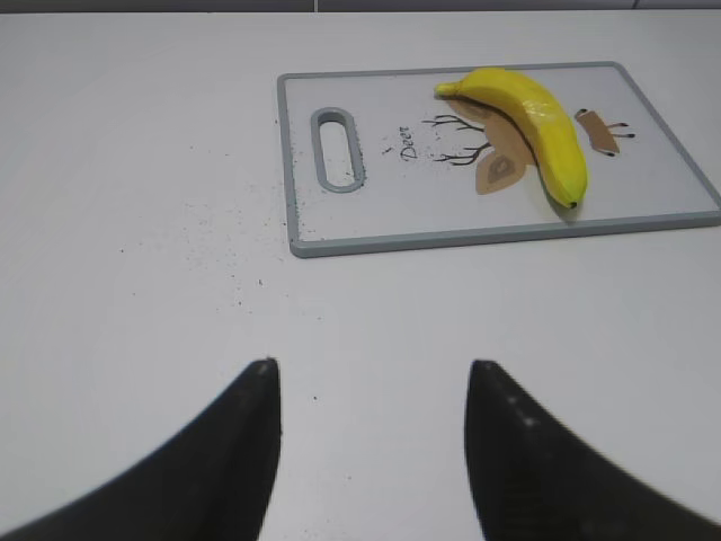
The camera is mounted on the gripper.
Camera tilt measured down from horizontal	54 deg
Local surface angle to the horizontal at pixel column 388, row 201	0 deg
